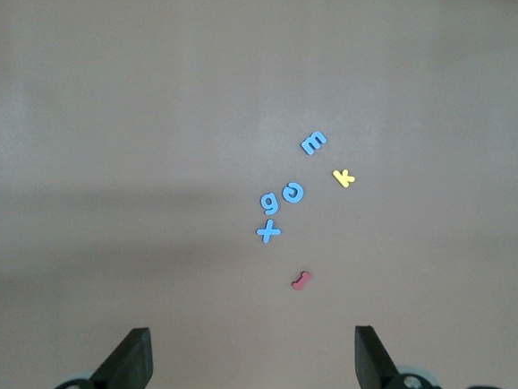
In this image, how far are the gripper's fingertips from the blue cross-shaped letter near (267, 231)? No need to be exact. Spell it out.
Thirty-nine centimetres
